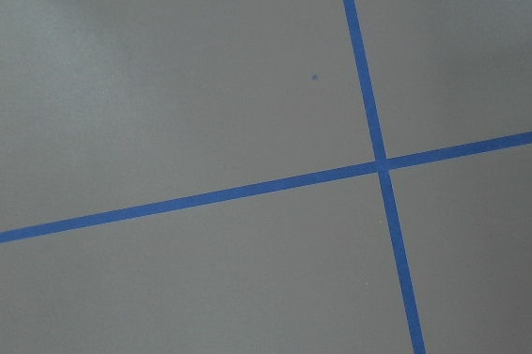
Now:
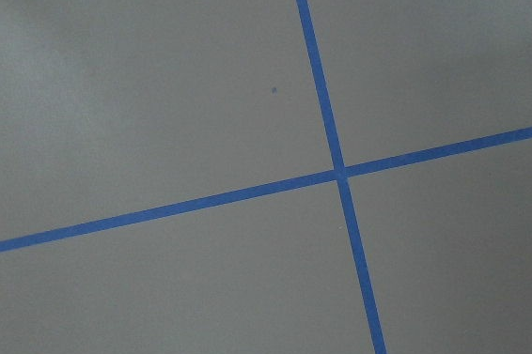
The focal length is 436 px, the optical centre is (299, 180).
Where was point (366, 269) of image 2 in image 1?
[406, 265]
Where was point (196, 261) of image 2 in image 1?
[231, 251]
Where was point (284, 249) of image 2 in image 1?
[321, 242]
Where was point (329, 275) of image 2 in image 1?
[367, 270]
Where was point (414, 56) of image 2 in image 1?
[462, 44]
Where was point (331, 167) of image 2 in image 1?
[372, 159]
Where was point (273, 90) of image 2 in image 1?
[314, 78]
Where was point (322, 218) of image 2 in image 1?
[362, 211]
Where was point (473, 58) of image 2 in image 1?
[525, 47]
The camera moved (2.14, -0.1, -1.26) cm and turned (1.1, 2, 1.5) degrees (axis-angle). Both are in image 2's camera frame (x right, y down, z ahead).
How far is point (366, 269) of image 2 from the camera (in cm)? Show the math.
Match in image 1: (406, 265)
Lens distortion: small
Without the rotation = (406, 265) rotated by (-1.1, -2, -1.5) degrees = (393, 270)
Disparity in x = 393 - 366 = 27 px
Pixels from centre = 393 - 299 = 94 px
Depth = (focal length * move right - pixels from centre * move ahead) / disparity = (436 * 2.14 - 94 * (-1.26)) / 27 = (933.04 - (-118.44)) / 27 = 1051.48 / 27 = 38.9 cm
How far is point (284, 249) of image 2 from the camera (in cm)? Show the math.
Match in image 1: (321, 242)
Lens distortion: small
Without the rotation = (321, 242) rotated by (-1.1, -2, -1.5) degrees = (308, 250)
Disparity in x = 308 - 284 = 24 px
Pixels from centre = 308 - 299 = 9 px
Depth = (focal length * move right - pixels from centre * move ahead) / disparity = (436 * 2.14 - 9 * (-1.26)) / 24 = (933.04 - (-11.34)) / 24 = 944.38 / 24 = 39.3 cm
